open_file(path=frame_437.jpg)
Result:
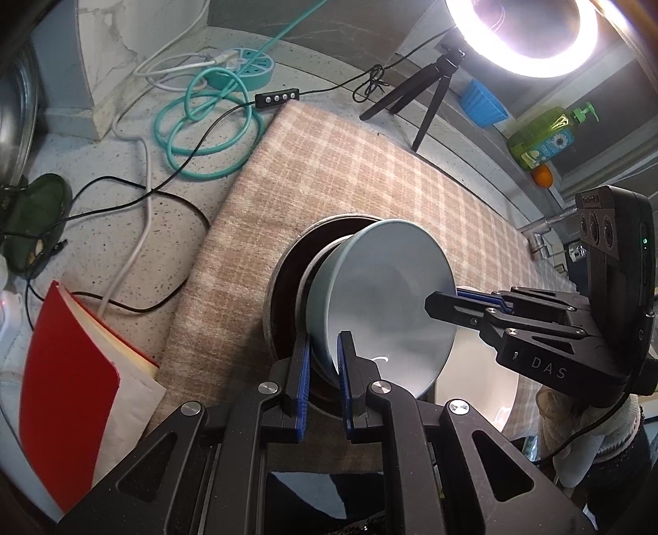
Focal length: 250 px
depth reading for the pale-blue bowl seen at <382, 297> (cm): 17.1
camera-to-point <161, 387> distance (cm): 15.5
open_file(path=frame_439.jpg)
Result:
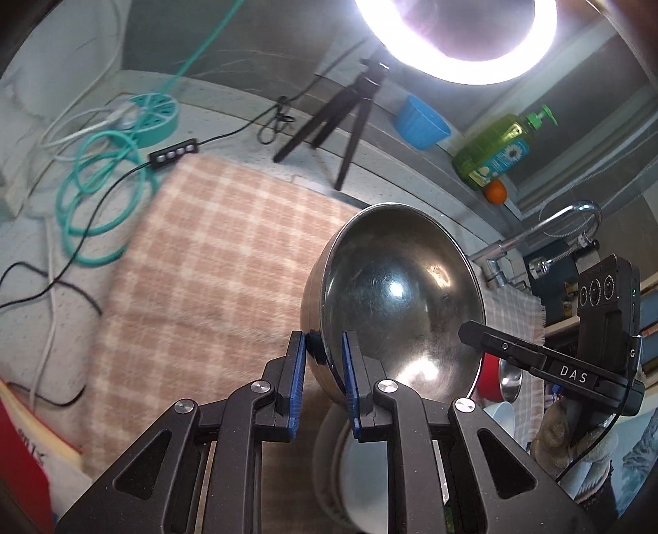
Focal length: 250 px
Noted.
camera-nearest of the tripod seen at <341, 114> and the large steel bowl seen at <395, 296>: large steel bowl
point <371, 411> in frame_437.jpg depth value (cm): 7.3
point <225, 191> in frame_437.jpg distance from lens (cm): 25.1
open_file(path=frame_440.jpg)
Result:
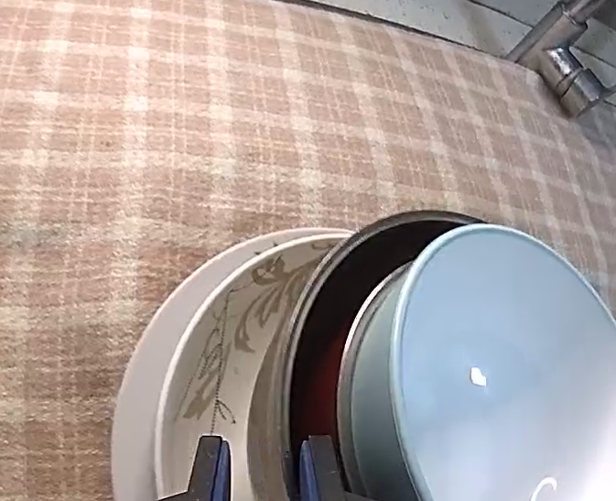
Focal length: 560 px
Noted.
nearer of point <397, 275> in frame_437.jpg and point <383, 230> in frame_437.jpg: point <383, 230> in frame_437.jpg
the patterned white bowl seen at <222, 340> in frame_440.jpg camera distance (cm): 19.9
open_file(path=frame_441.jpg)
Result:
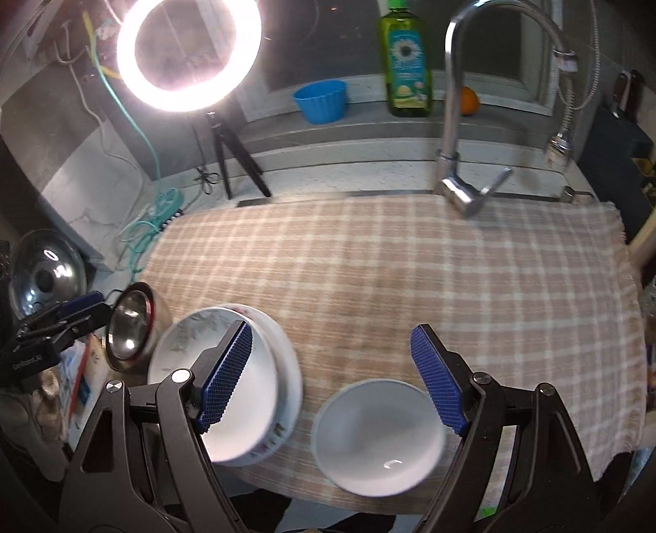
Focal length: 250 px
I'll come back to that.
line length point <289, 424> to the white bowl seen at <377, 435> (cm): 8.8
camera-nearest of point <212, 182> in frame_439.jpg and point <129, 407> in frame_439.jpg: point <129, 407> in frame_439.jpg
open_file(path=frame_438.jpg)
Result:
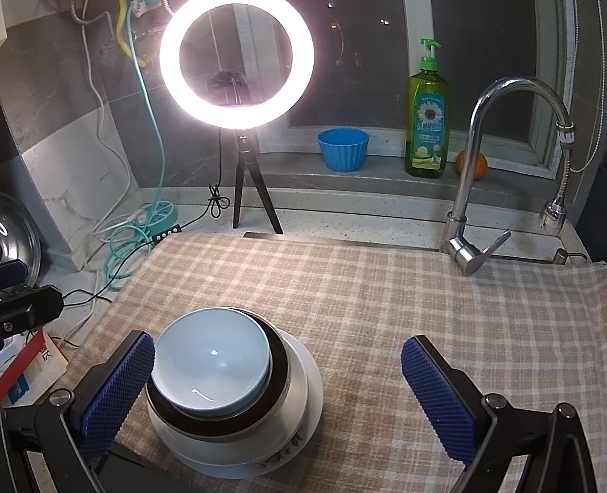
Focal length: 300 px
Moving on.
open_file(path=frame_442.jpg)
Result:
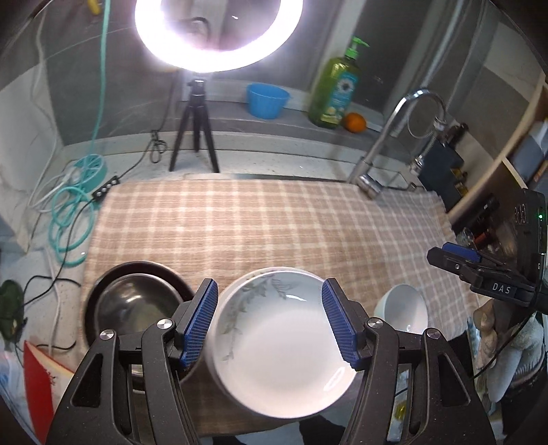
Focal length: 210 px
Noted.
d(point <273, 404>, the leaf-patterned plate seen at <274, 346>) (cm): 7.6
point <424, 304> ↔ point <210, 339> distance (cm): 33.0
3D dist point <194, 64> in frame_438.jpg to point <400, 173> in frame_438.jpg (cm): 47.0
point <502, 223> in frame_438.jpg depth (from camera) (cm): 56.1
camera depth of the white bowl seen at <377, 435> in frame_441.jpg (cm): 18.7
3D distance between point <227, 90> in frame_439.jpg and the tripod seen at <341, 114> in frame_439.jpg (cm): 19.8
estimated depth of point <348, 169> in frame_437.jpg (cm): 28.0
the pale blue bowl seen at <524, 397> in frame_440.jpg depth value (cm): 15.0
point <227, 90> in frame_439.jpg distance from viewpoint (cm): 31.0
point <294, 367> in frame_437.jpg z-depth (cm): 9.2
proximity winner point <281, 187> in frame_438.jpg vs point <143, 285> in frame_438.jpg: point <143, 285> in frame_438.jpg
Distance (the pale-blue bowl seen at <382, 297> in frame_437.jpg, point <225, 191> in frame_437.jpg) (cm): 19.9
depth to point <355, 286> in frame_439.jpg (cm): 15.9
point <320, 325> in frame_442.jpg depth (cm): 25.8
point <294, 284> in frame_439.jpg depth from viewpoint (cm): 25.3
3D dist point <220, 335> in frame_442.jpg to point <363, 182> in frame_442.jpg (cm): 44.5
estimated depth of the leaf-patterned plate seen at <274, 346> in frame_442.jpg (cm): 23.1
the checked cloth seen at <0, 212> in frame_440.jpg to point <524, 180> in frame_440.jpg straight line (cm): 33.9
